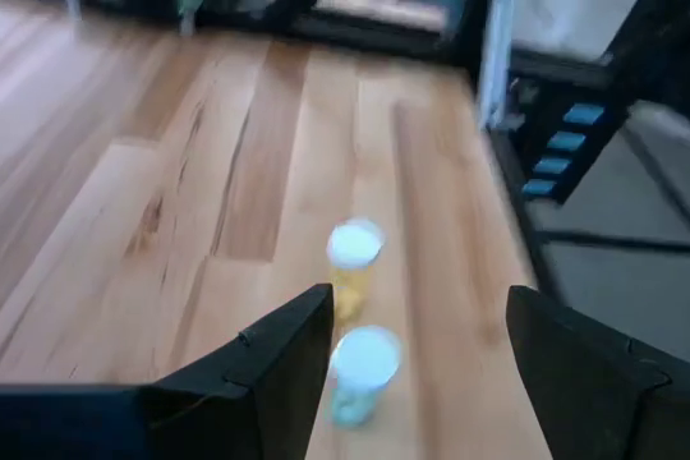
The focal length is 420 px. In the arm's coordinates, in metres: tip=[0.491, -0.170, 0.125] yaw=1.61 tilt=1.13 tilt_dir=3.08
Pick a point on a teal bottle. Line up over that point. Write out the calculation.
Teal bottle: pixel (362, 371)
Going straight down, the gripper lands at: (359, 456)
Error right in the image ≈ -0.008 m
Error up in the image ≈ 0.014 m
Image right, in the arm's axes = (cos(yaw), sin(yaw)) = (cos(1.61), sin(1.61)) = (-0.039, 0.999)
Image up, in the arm's axes = (-sin(yaw), cos(yaw)) = (-0.999, -0.039)
Move = error right × image right + error up × image up = -0.008 × (-0.039, 0.999) + 0.014 × (-0.999, -0.039) = (-0.014, -0.009) m
Target = tip + move = (0.491, -0.170) + (-0.014, -0.009) = (0.477, -0.179) m
Length of the move = √((-0.014)² + (-0.009)²) = 0.017 m
Lined up before moving (within 0.02 m)? 0.017 < 0.02, so yes
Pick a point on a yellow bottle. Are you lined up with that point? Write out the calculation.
Yellow bottle: pixel (354, 261)
Going straight down, the gripper lands at: (359, 456)
Error right in the image ≈ -0.015 m
Error up in the image ≈ 0.072 m
Image right, in the arm's axes = (cos(yaw), sin(yaw)) = (cos(1.61), sin(1.61)) = (-0.039, 0.999)
Image up, in the arm's axes = (-sin(yaw), cos(yaw)) = (-0.999, -0.039)
Move = error right × image right + error up × image up = -0.015 × (-0.039, 0.999) + 0.072 × (-0.999, -0.039) = (-0.071, -0.018) m
Target = tip + move = (0.491, -0.170) + (-0.071, -0.018) = (0.420, -0.188) m
Length of the move = √((-0.071)² + (-0.018)²) = 0.073 m
Lined up (within 0.02 m)? 0.073 ≥ 0.02, so no
